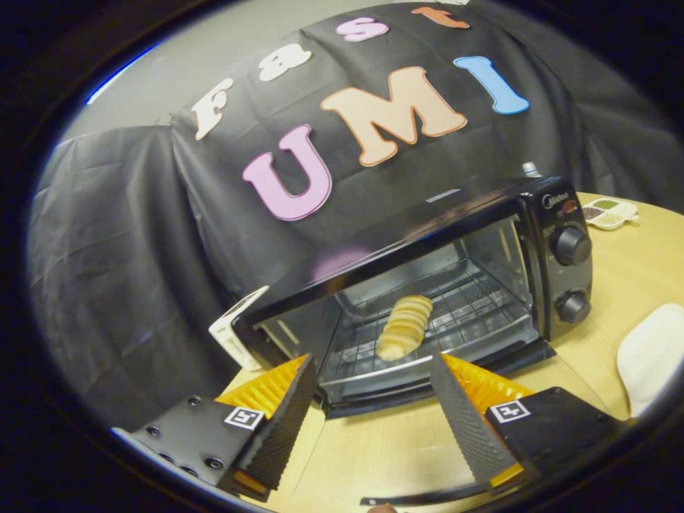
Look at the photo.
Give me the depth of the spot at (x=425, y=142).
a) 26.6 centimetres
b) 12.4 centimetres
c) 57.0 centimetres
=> c
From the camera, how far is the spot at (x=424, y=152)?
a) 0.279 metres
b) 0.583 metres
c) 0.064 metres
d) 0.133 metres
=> b
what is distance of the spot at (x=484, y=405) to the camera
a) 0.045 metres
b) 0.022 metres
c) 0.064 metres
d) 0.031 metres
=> c
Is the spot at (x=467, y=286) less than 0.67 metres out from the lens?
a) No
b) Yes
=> b
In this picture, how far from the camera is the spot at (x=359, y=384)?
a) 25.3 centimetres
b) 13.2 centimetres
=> a
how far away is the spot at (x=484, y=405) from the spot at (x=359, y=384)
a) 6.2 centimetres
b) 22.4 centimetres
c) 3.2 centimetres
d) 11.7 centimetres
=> b
